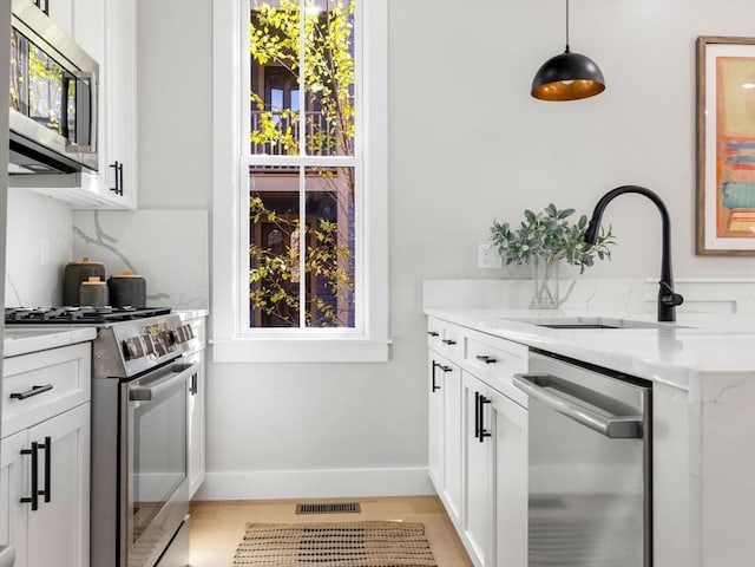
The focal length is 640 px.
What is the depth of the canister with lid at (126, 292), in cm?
271.7
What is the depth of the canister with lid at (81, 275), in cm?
268.4
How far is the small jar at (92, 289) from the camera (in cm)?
252.5
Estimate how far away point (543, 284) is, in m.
2.92
